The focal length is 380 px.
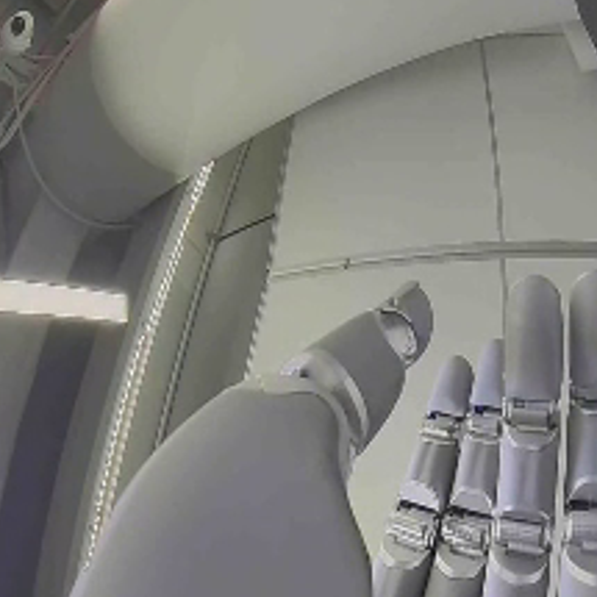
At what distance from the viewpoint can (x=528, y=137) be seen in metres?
1.16

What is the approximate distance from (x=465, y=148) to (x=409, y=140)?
0.24m

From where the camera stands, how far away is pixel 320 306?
1386 mm

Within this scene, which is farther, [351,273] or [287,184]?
[287,184]

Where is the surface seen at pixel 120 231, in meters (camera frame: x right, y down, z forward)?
(-1.032, -0.356, 2.150)

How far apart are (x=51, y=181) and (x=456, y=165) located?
1.91 meters

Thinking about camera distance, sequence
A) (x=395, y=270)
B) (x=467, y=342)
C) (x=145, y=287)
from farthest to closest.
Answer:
(x=145, y=287), (x=395, y=270), (x=467, y=342)

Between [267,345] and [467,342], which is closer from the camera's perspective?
[467,342]

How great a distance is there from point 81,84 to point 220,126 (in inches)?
25.30

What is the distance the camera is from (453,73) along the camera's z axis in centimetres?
148.8

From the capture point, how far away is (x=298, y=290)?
148.9 centimetres

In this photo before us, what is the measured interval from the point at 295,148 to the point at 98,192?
3.339ft

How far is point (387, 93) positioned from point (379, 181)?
45.1 cm

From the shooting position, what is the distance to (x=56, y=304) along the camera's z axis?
4.495 feet

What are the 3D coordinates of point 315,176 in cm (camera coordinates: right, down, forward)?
(6.9, -44.1, 171.1)

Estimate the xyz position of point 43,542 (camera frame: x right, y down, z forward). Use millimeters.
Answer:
(-1253, 824, 1408)

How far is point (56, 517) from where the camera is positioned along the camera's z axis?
1384mm

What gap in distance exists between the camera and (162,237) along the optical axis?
1.78m

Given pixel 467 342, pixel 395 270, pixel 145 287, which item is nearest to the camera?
pixel 467 342

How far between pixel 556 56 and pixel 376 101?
0.78 meters

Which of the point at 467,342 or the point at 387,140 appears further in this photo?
the point at 387,140

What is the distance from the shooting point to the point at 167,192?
1881 millimetres

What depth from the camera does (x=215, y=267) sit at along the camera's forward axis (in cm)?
213.8
